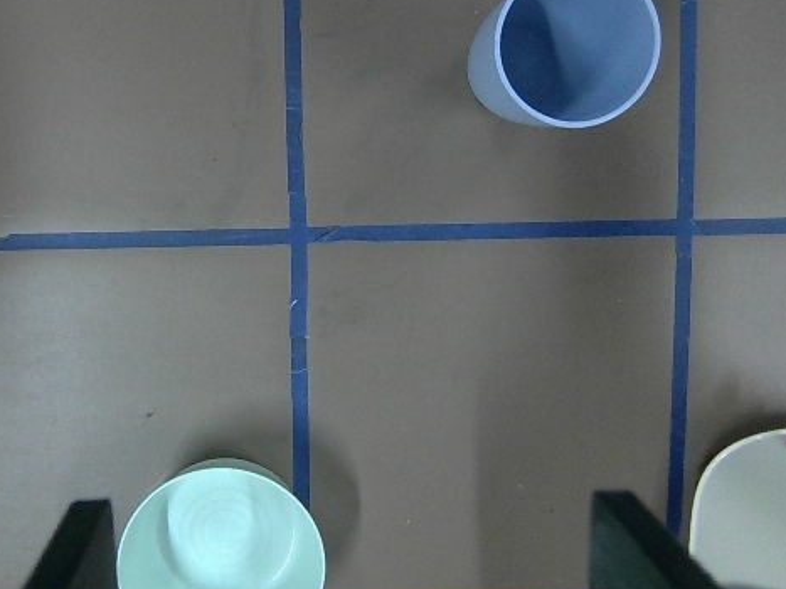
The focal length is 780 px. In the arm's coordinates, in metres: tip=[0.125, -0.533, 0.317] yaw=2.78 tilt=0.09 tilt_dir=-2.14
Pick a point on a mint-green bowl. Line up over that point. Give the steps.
Mint-green bowl: pixel (221, 551)
Spot straight below the gripper: (302, 312)
Offset right in the image ≈ -0.054 m
Offset up in the image ≈ -0.148 m
Image right, in the arm's axes = (cos(yaw), sin(yaw)) = (cos(2.78), sin(2.78)) = (-0.935, 0.354)
Image up, in the arm's axes = (-sin(yaw), cos(yaw)) = (-0.354, -0.935)
Move = offset right × image right + offset up × image up = -0.054 × (-0.935, 0.354) + (-0.148) × (-0.354, -0.935) = (0.103, 0.119) m
Target = tip + move = (0.125, -0.533) + (0.103, 0.119) = (0.228, -0.414) m
Length of the move = √(0.103² + 0.119²) = 0.157 m
Lined up already (within 0.02 m)? 0.157 ≥ 0.02, so no
